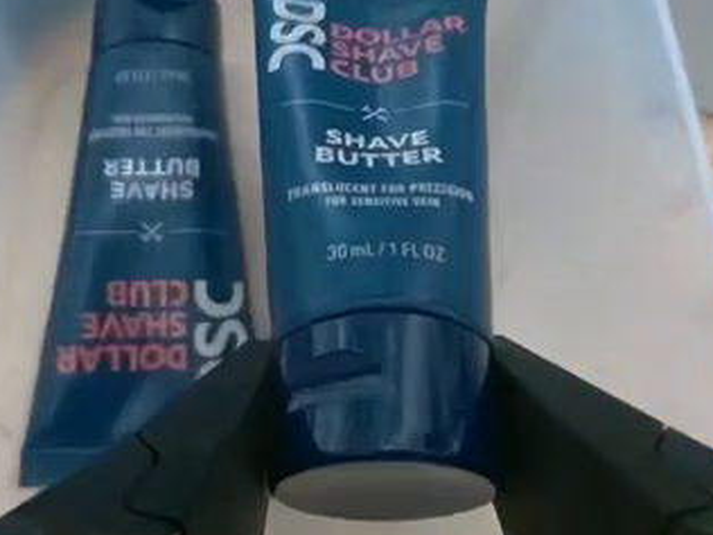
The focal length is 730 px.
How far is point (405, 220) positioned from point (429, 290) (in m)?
0.01

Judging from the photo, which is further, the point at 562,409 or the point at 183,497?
the point at 562,409

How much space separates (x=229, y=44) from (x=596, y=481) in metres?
0.14

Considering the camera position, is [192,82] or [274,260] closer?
[274,260]

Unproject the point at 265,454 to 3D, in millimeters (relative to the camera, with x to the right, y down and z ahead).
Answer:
(-12, 23, 91)

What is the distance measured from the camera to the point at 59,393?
0.13 m

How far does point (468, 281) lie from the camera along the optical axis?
3.74 inches

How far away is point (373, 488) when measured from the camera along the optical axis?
89 mm

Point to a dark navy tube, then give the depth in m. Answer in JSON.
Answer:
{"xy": [373, 179], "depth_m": 0.099}

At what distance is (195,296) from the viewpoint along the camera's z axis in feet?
0.44

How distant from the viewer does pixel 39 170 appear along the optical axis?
162 mm

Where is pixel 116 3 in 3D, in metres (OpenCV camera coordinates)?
(-0.052, -0.057, 0.152)

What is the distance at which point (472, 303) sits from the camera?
0.310ft

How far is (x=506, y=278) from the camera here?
0.16 metres

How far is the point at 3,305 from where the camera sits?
0.15 metres

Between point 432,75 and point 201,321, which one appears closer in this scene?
point 432,75
